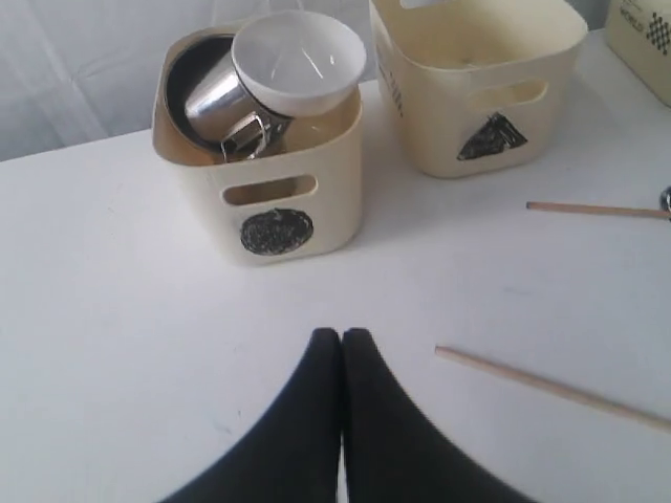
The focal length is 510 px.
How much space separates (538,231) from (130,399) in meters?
0.395

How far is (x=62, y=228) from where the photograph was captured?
0.582 meters

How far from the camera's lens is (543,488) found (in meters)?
0.343

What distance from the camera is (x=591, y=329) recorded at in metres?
0.421

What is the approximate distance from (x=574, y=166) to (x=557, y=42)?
130mm

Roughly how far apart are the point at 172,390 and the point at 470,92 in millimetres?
362

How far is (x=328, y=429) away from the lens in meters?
0.077

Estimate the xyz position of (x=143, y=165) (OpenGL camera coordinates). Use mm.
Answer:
(-238, 79, -647)

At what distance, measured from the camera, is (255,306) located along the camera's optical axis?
476mm

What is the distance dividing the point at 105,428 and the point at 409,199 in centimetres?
35.1

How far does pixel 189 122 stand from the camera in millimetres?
461

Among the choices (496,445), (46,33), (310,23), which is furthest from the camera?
(46,33)

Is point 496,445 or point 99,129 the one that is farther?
point 99,129

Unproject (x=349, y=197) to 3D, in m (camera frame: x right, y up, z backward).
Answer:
(0.014, 0.028, -0.471)

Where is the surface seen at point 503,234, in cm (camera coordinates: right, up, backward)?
(16.5, -0.6, -50.2)

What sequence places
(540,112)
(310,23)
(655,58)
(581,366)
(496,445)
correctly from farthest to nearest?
(655,58) > (540,112) > (310,23) > (581,366) > (496,445)

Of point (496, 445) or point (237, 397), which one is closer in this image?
point (496, 445)

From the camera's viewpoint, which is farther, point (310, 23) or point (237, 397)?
point (310, 23)

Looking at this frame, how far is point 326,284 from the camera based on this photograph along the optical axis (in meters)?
0.484

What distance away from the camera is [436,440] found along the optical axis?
0.074m

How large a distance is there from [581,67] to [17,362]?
72.8 cm

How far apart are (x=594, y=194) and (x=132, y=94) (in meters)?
0.611

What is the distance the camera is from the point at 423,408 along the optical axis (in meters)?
0.390
